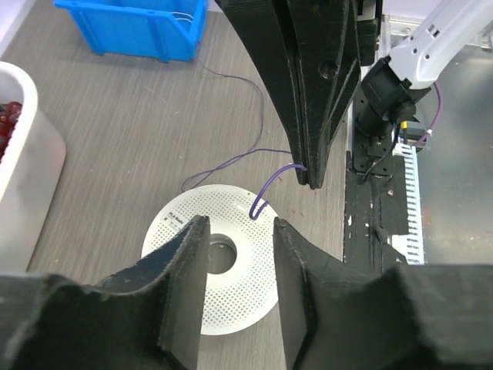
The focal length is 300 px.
The remaining forward travel before the fingers are even with the round white plastic spool at x=240, y=294 is fifty-eight millimetres.
